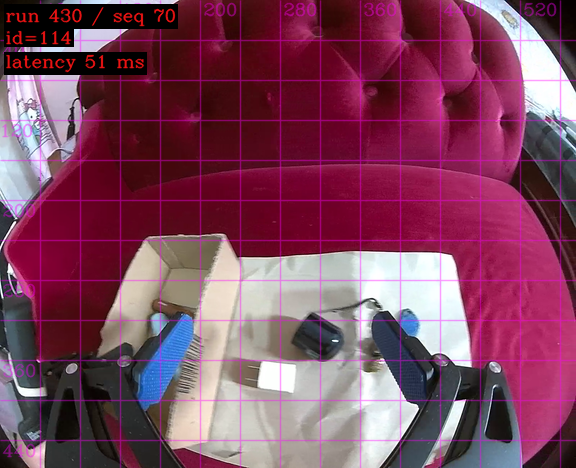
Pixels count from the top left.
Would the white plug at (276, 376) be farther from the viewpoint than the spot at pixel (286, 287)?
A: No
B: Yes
A
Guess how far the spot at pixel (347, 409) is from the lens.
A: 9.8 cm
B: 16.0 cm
B
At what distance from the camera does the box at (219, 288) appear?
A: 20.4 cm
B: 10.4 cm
A
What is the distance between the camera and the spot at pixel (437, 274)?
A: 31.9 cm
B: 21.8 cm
B
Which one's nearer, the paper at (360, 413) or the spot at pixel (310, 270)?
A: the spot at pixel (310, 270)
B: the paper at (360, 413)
B
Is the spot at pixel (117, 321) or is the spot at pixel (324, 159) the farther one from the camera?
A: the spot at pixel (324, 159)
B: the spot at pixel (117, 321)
A
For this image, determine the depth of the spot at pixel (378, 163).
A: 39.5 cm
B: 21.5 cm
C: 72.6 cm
A
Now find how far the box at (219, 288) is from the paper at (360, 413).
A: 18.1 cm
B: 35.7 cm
A
